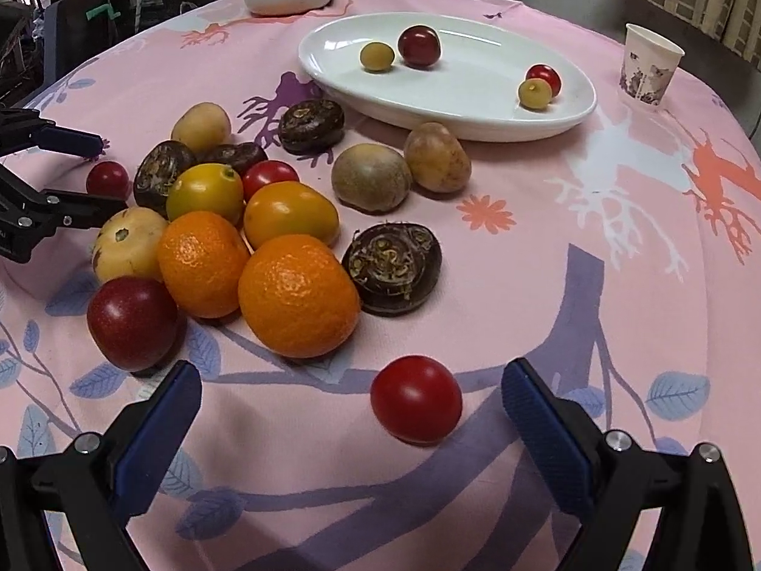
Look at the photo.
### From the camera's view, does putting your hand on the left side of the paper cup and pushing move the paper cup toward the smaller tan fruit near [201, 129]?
no

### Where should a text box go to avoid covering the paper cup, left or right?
left

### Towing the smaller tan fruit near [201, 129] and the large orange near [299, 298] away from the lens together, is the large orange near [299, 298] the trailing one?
yes

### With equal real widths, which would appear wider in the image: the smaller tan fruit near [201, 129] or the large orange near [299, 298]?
the large orange

